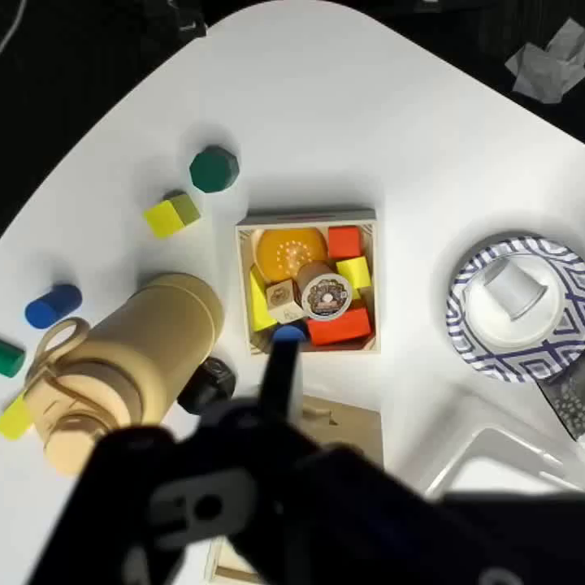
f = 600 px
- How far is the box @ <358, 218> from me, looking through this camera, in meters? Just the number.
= 0.572
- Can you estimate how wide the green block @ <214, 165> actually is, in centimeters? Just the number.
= 4.1
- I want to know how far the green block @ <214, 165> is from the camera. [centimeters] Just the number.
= 55.3
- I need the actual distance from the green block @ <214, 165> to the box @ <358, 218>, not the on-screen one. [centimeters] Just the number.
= 14.4
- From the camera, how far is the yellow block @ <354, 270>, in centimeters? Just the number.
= 58.8
